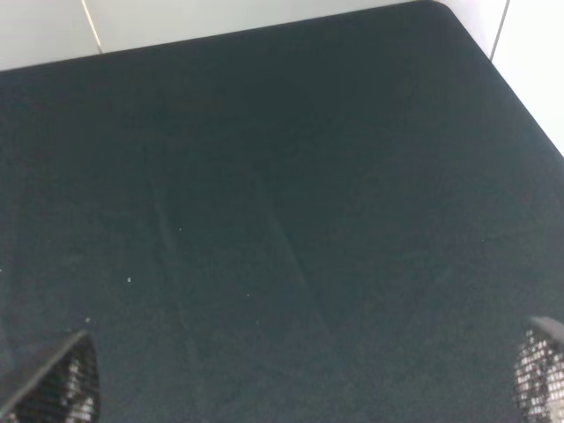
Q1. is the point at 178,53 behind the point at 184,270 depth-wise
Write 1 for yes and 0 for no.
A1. 1

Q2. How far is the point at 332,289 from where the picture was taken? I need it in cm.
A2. approx. 42.3 centimeters

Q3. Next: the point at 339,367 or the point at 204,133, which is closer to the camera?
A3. the point at 339,367

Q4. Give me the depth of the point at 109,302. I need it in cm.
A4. approx. 42.4 centimeters

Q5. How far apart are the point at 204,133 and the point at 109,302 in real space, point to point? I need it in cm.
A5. approx. 20.2 centimeters

